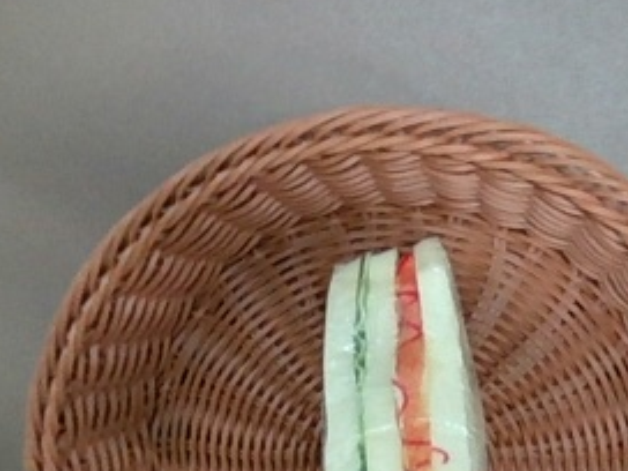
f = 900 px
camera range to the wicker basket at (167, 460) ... 39.0 cm
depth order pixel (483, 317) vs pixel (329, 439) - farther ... pixel (483, 317)
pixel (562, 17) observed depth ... 35.0 cm
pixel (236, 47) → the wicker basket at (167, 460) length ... 17.7 cm
